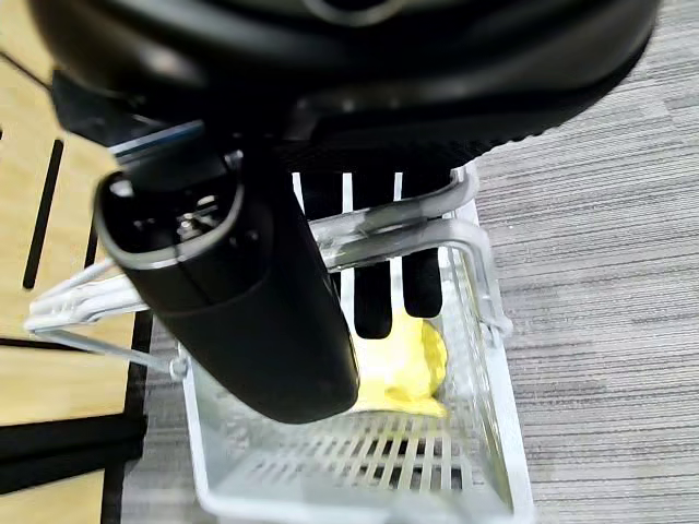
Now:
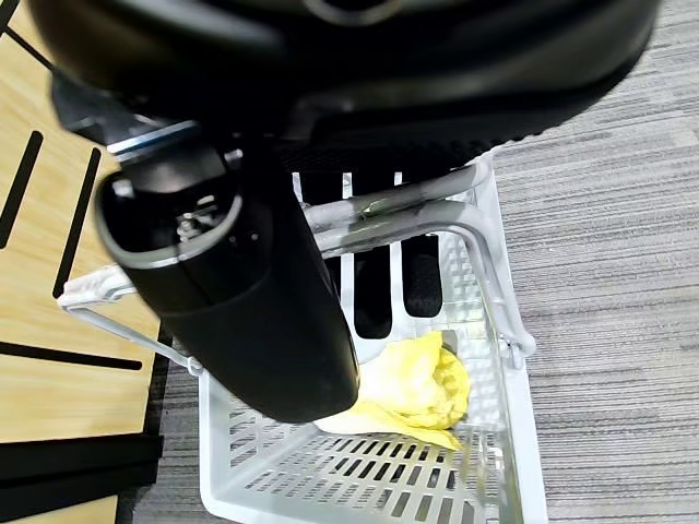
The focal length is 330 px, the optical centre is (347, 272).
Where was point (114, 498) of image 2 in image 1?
[100, 472]
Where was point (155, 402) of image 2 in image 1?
[137, 383]
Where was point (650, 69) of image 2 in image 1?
hidden
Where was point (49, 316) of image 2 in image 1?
[21, 308]
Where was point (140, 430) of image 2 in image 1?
[122, 409]
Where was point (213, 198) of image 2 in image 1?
on the gripper
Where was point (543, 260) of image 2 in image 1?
[504, 238]
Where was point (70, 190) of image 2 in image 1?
[34, 184]
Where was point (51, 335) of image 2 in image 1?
[25, 326]
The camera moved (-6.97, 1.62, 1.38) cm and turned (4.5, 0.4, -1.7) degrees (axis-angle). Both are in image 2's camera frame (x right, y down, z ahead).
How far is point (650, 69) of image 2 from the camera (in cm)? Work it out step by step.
Match in image 1: hidden, so can't triangulate
Depth by eye ≈ 69.6 cm
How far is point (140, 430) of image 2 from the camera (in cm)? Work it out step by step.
Match in image 1: (122, 409)
Lens distortion: small
Corrected for the turn = (122, 409) rotated by (-4.5, -0.4, 1.7) degrees = (106, 434)
Shift in x = 106 - 140 = -34 px
Pixels from centre = 106 - 347 = -241 px
Depth = (focal length · move right - pixels from centre · move ahead) / shift = (330 · (-6.97) - (-241) · 1.38) / (-34) = (-2300.1 - (-332.58)) / (-34) = -1967.52 / (-34) = 57.9 cm
